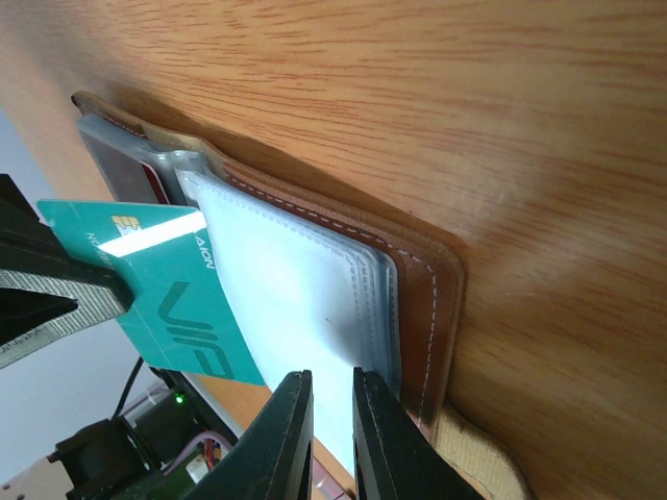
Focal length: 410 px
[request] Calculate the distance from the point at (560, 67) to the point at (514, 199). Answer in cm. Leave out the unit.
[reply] 1.6
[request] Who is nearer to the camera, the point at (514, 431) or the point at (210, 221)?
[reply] point at (514, 431)
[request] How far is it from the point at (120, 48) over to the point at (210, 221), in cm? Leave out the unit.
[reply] 6.0
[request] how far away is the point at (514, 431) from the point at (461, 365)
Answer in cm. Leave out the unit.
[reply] 1.5
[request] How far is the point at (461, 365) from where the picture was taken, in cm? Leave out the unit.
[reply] 7.6
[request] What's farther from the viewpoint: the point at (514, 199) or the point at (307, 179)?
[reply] point at (307, 179)
